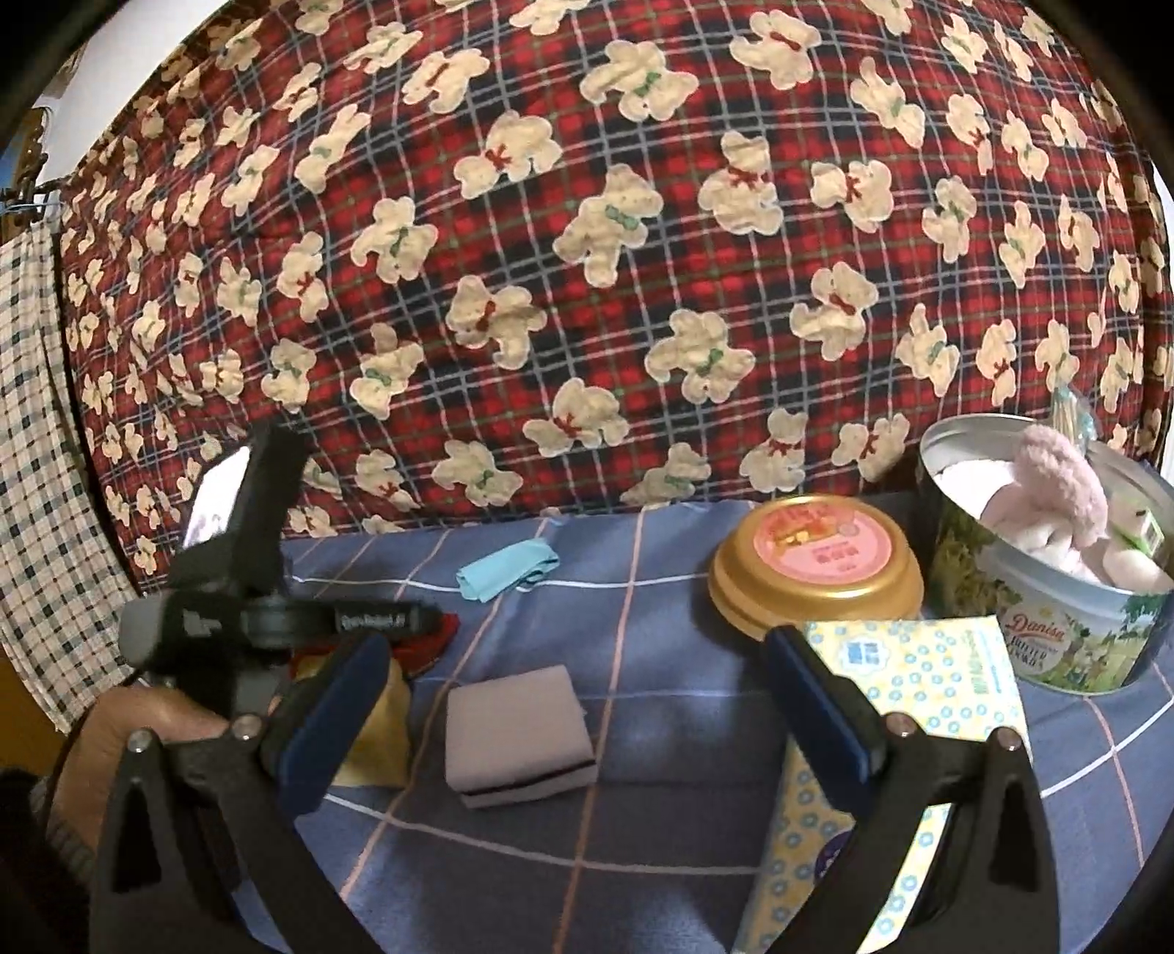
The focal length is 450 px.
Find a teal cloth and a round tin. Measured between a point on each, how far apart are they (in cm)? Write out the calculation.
Teal cloth: at (527, 561), depth ≈ 31.3 cm
Round tin: at (821, 555), depth ≈ 19.5 cm
Difference in the image plane ≈ 15.4 cm
Depth difference = 31.3 - 19.5 = 11.8 cm
Straight-line distance = √(difference in the image plane² + depth difference²) = √(15.4² + 11.8²) = 19.4 cm
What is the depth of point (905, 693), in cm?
10.9
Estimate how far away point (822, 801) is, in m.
0.091
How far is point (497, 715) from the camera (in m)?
0.173
